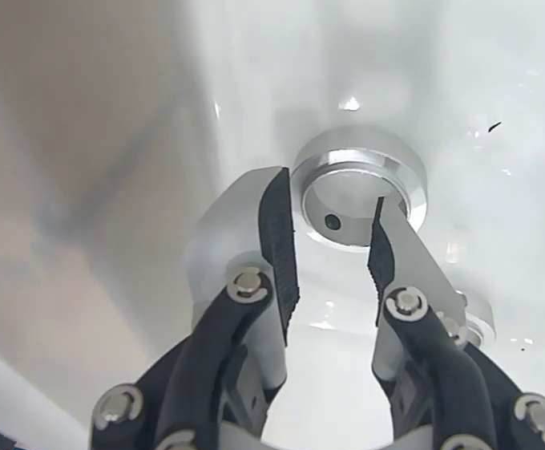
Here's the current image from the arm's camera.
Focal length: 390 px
Work out how far the surface at 83,161 is from the surface at 425,10. A rough figure will do.
Answer:
about 0.09 m
distance from the surface at 252,395 to the surface at 60,378? A rough figure will do.
Answer:
about 0.04 m
I'd like to know which is nearer the camera: the surface at 535,219 or the surface at 425,10.
Answer:
the surface at 425,10
Tell me if the surface at 83,161 is beyond 0.04 m from the camera. Write 1 for yes and 0 for no.
Answer:
1
Need depth of the surface at 252,395 from the camera. A rough figure will do.
Answer:
about 0.09 m
